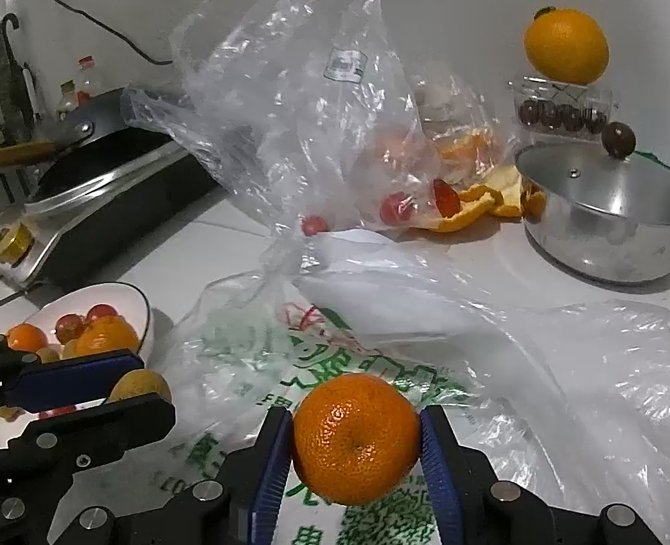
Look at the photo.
Question: Does the lidded pot at column 612, row 213 fall at a range of less than 470 millimeters from the camera?
Answer: Yep.

Question: What's the spatial distance between the mandarin at column 356, row 446 and the stove at column 102, row 199? Report lengths in millimeters. Reply in plain English.
Answer: Around 349 millimeters.

Question: Let me know the depth of the spot at pixel column 575, row 168. Report lengths in millimeters. Reply in plain English.
Answer: It's about 258 millimeters away.

Question: Where along the depth axis is the stove at column 102, row 199, counting from the camera? Report lengths in millimeters. Reply in plain English.
Answer: It's about 332 millimeters away.

Question: what is distance between the orange at column 564, row 43 and the lidded pot at column 612, row 213
Report lengths in millimeters. Reply in plain English.
Answer: Somewhere around 228 millimeters.

Question: What depth does the camera see the mandarin at column 356, row 446 at? Report lengths in millimeters. Reply in plain English.
Answer: The camera is 99 millimeters from the mandarin at column 356, row 446.

Question: Need depth of the orange at column 564, row 43 from the camera. Report lengths in millimeters. Reply in plain English.
Answer: I'd say 306 millimeters.

